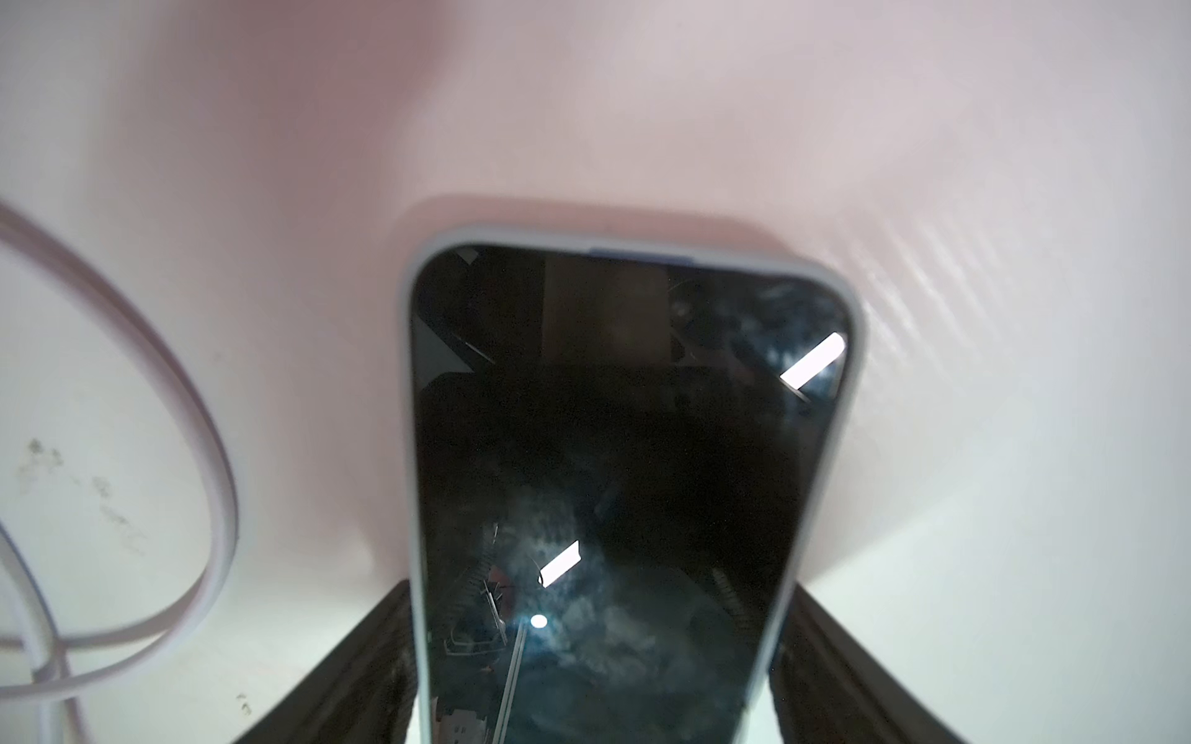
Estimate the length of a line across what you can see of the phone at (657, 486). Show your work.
Actual size: about 7.0 cm
Endpoints: (414, 486), (815, 486)
Apparent size = 815 - 414 = 401 px
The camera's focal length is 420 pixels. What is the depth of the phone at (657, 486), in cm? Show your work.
Distance = focal length * actual size / apparent size = 420 * 7.0 / 401 = 7.3 cm
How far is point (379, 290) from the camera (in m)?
0.075
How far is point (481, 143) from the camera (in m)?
0.066
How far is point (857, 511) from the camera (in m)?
0.087
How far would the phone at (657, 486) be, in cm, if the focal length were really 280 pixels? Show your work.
Distance = focal length * actual size / apparent size = 280 * 7.0 / 401 = 4.9 cm
